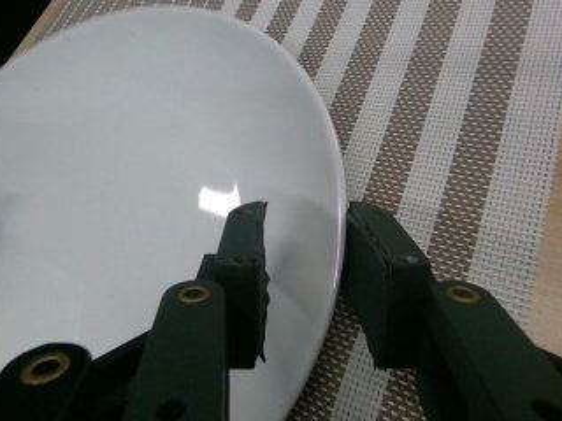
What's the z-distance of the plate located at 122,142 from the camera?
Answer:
6.8in
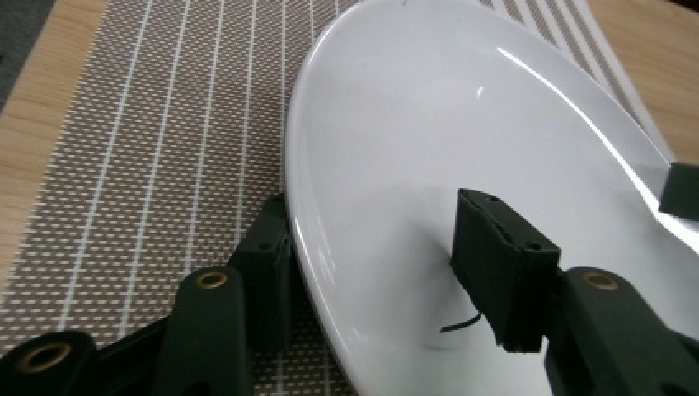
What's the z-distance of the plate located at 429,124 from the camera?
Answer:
5.4in
